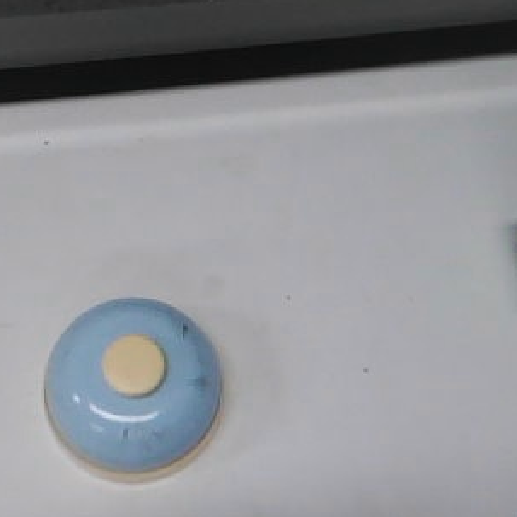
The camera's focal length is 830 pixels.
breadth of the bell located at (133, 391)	5.9 centimeters
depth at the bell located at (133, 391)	26.5 centimeters
